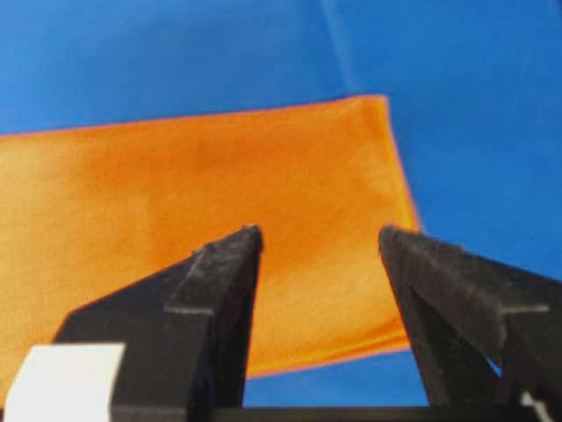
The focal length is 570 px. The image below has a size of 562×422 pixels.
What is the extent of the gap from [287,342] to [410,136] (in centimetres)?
15.2

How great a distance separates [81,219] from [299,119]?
136 millimetres

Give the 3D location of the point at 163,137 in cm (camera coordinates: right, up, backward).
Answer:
(-6.4, 4.6, -32.1)

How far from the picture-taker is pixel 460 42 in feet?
1.277

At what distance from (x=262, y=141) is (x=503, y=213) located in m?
0.152

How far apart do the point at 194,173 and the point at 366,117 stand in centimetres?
11.2

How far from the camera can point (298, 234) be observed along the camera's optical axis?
31.5 cm

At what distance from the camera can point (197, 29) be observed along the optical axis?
0.358 metres

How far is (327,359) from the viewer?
29.8 centimetres

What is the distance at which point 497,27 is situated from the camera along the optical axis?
0.397m

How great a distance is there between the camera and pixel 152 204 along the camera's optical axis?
12.03 inches

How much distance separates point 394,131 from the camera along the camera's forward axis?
35.6 cm

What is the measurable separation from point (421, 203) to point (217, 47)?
159 mm

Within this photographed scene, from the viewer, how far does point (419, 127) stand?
1.182 ft

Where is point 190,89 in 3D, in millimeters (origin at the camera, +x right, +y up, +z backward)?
(-52, 78, -343)

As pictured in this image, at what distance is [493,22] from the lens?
398mm

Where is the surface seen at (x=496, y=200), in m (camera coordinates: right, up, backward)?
(0.134, 0.012, -0.349)

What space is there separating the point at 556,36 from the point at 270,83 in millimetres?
211
